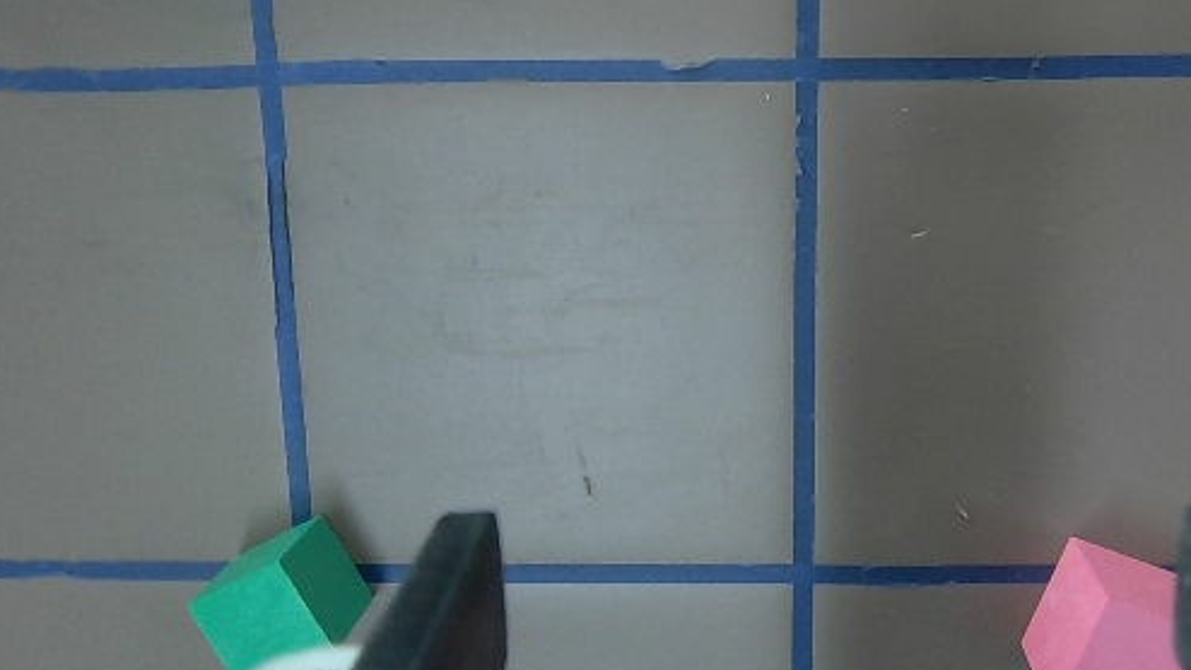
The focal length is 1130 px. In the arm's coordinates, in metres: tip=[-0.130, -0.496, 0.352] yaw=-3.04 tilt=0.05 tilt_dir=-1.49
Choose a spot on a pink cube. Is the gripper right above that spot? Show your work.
Pink cube: at (1100, 649)
Going straight down, the gripper lands at: (800, 221)
Gap right in the picture ≈ 0.122 m
Gap up in the picture ≈ -0.173 m
Picture right, in the arm's axes = (cos(yaw), sin(yaw)) = (cos(-3.04), sin(-3.04)) = (-0.995, -0.101)
Picture up, in the arm's axes = (-sin(yaw), cos(yaw)) = (0.101, -0.995)
Move = gap right × picture right + gap up × picture up = 0.122 × (-0.995, -0.101) + (-0.173) × (0.101, -0.995) = (-0.139, 0.160) m
Target = tip + move = (-0.130, -0.496) + (-0.139, 0.160) = (-0.269, -0.336) m
Length of the move = √((-0.139)² + 0.160²) = 0.212 m
Lined up (within 0.02 m)? 0.212 ≥ 0.02, so no
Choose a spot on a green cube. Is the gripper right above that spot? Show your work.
Green cube: at (295, 594)
Going straight down, the gripper lands at: (800, 221)
Gap right in the picture ≈ -0.219 m
Gap up in the picture ≈ -0.151 m
Picture right, in the arm's axes = (cos(yaw), sin(yaw)) = (cos(-3.04), sin(-3.04)) = (-0.995, -0.101)
Picture up, in the arm's axes = (-sin(yaw), cos(yaw)) = (0.101, -0.995)
Move = gap right × picture right + gap up × picture up = -0.219 × (-0.995, -0.101) + (-0.151) × (0.101, -0.995) = (0.203, 0.172) m
Target = tip + move = (-0.130, -0.496) + (0.203, 0.172) = (0.073, -0.324) m
Length of the move = √(0.203² + 0.172²) = 0.266 m
Lined up (within 0.02 m)? 0.266 ≥ 0.02, so no
